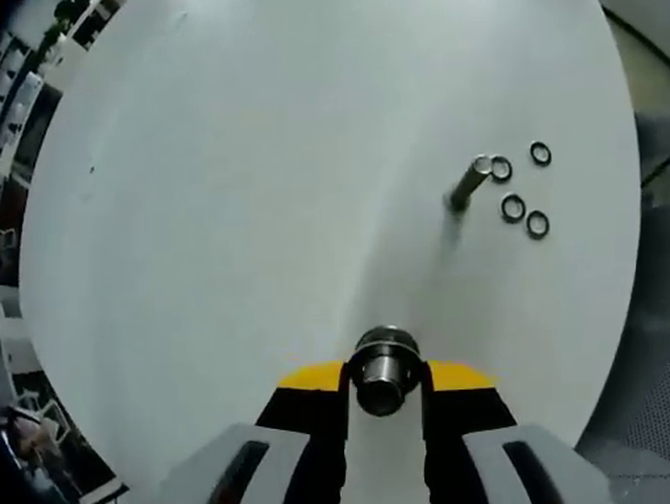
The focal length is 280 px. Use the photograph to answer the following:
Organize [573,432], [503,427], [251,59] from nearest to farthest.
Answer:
[503,427], [573,432], [251,59]

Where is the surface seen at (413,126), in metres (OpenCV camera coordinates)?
(0.051, -0.085, 0.170)

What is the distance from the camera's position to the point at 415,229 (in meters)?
0.165

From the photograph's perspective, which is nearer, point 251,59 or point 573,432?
point 573,432

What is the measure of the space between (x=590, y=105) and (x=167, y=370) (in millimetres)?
441

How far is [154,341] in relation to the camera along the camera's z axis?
8.20 inches

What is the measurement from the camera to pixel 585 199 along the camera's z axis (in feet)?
0.451

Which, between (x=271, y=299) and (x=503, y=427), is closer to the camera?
(x=503, y=427)

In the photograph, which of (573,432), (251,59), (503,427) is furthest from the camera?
(251,59)

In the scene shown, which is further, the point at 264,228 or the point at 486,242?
the point at 264,228

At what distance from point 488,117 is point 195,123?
0.807ft

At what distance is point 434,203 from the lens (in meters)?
0.163

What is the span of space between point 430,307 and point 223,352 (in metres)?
0.151

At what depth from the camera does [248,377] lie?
0.184m

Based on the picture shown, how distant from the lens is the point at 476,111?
0.526ft

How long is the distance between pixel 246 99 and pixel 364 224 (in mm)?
150

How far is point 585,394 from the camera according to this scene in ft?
0.413

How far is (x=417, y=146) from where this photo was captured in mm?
168

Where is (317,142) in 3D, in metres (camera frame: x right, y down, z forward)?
(-0.014, -0.075, 0.184)

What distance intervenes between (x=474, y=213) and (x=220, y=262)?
0.179m

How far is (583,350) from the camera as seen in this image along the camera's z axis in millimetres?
131

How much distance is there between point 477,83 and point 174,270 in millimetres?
281

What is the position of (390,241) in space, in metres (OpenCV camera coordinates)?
(0.034, -0.006, 0.168)
